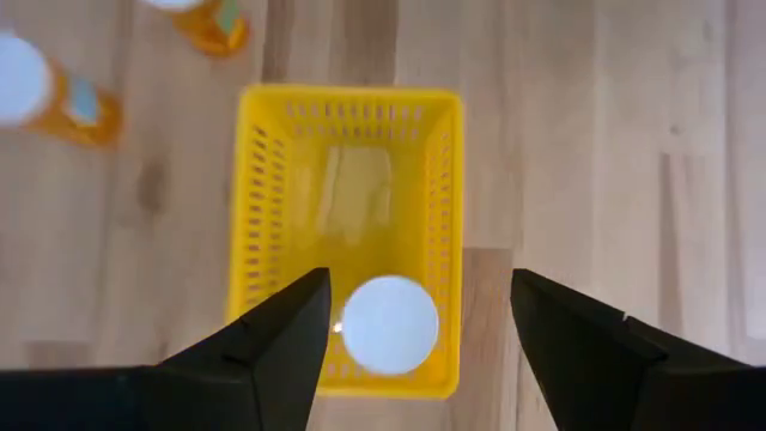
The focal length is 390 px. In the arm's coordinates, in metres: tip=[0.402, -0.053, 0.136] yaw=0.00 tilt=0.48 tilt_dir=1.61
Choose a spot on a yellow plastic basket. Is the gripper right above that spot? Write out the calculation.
Yellow plastic basket: at (350, 174)
Where the gripper would land: (411, 272)
Error right in the image ≈ -0.039 m
Error up in the image ≈ 0.063 m
Image right, in the arm's axes = (cos(yaw), sin(yaw)) = (cos(0.00), sin(0.00)) = (1.000, 0.000)
Image up, in the arm's axes = (-sin(yaw), cos(yaw)) = (0.000, 1.000)
Move = error right * image right + error up * image up = -0.039 * (1.000, 0.000) + 0.063 * (0.000, 1.000) = (-0.039, 0.063) m
Target = tip + move = (0.402, -0.053) + (-0.039, 0.063) = (0.363, 0.010) m
Length of the move = sqrt((-0.039)^2 + 0.063^2) = 0.074 m
Lined up (within 0.02 m)? 0.074 >= 0.02, so no
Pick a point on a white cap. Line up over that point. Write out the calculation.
White cap: at (389, 325)
Where the gripper would land: (411, 272)
Error right in the image ≈ -0.012 m
Error up in the image ≈ -0.022 m
Image right, in the arm's axes = (cos(yaw), sin(yaw)) = (cos(0.00), sin(0.00)) = (1.000, 0.000)
Image up, in the arm's axes = (-sin(yaw), cos(yaw)) = (0.000, 1.000)
Move = error right * image right + error up * image up = -0.012 * (1.000, 0.000) + (-0.022) * (0.000, 1.000) = (-0.012, -0.022) m
Target = tip + move = (0.402, -0.053) + (-0.012, -0.022) = (0.390, -0.075) m
Length of the move = sqrt((-0.012)^2 + (-0.022)^2) = 0.025 m
Already lined up (within 0.02 m)? 0.025 >= 0.02, so no
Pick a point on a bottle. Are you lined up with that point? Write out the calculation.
Bottle: at (54, 105)
Where the gripper would land: (411, 272)
Error right in the image ≈ -0.186 m
Error up in the image ≈ 0.086 m
Image right, in the arm's axes = (cos(yaw), sin(yaw)) = (cos(0.00), sin(0.00)) = (1.000, 0.000)
Image up, in the arm's axes = (-sin(yaw), cos(yaw)) = (0.000, 1.000)
Move = error right * image right + error up * image up = -0.186 * (1.000, 0.000) + 0.086 * (0.000, 1.000) = (-0.186, 0.086) m
Target = tip + move = (0.402, -0.053) + (-0.186, 0.086) = (0.216, 0.033) m
Length of the move = sqrt((-0.186)^2 + 0.086^2) = 0.205 m
Lined up (within 0.02 m)? 0.205 >= 0.02, so no
